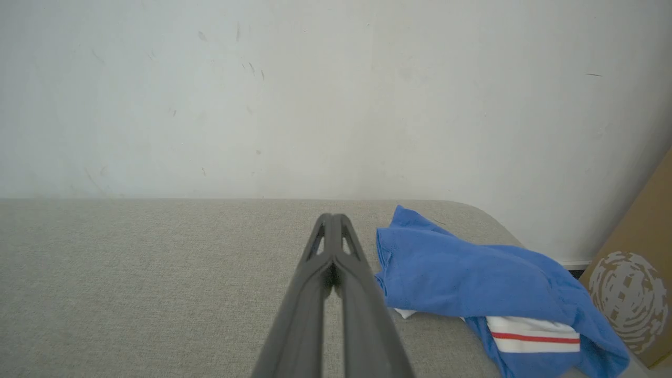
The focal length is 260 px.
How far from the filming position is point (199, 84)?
0.48 meters

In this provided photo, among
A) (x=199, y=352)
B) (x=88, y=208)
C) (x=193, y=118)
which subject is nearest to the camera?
(x=199, y=352)

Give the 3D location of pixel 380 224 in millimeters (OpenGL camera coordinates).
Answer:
(70, -57, -390)

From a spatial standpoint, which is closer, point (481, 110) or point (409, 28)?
point (409, 28)

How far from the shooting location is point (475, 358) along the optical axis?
0.22 metres

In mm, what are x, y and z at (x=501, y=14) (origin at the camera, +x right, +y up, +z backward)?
(291, 299, -435)

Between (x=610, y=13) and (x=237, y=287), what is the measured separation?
754 millimetres

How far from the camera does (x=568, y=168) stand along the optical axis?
585mm

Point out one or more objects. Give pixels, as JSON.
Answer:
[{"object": "brown cardboard box", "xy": [641, 277]}]

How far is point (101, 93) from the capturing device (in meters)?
0.48

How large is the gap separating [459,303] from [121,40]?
0.64 metres

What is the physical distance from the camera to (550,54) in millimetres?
466

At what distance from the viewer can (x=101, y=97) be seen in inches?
18.99

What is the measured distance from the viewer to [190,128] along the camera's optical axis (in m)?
0.52

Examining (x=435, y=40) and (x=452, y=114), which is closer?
(x=435, y=40)

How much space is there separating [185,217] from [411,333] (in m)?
0.34

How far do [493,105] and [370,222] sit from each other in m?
0.36

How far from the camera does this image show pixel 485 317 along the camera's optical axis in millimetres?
229
